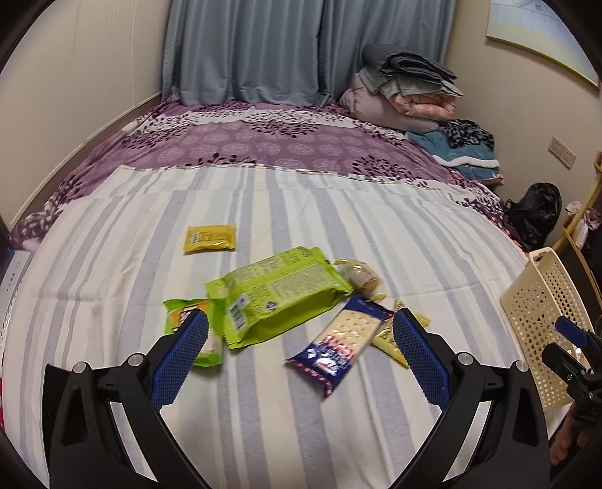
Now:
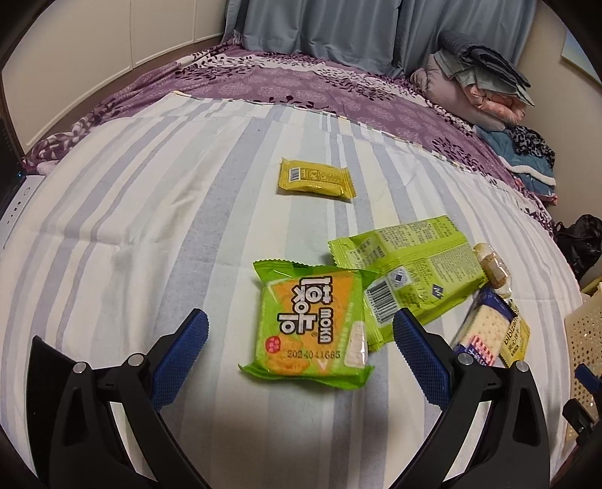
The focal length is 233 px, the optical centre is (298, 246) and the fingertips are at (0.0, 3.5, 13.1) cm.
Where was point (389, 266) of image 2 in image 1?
[237, 293]
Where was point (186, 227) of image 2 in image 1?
[131, 285]
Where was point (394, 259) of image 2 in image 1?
[239, 288]
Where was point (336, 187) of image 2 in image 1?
[222, 242]
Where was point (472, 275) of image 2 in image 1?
[313, 289]
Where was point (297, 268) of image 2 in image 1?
[183, 302]
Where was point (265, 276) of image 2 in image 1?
[169, 309]
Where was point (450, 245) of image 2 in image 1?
[294, 269]
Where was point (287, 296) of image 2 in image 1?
[177, 318]
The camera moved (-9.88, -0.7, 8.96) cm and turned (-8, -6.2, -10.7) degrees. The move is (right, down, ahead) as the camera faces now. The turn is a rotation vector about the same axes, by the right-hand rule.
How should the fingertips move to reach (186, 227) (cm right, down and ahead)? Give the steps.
In image 1: (131, 285)
Lens distortion: too large to triangulate
Estimated depth ~ 17.2 cm
Right of the camera ~ -9.0 cm
Down from the camera ~ -1.6 cm
Offset = (right, down, depth) - fingertips = (-9.0, -1.6, 17.2) - (0.0, 3.5, 13.1) = (-9.0, -5.1, 4.1) cm
Between the fingers? no
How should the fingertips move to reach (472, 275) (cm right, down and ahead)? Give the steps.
In image 1: (313, 289)
Lens distortion: too large to triangulate
Estimated depth ~ 14.2 cm
Right of the camera ~ 13.5 cm
Down from the camera ~ 2.2 cm
Offset = (right, down, depth) - fingertips = (13.5, 2.2, 14.2) - (0.0, 3.5, 13.1) = (13.5, -1.3, 1.1) cm
Between the fingers? no
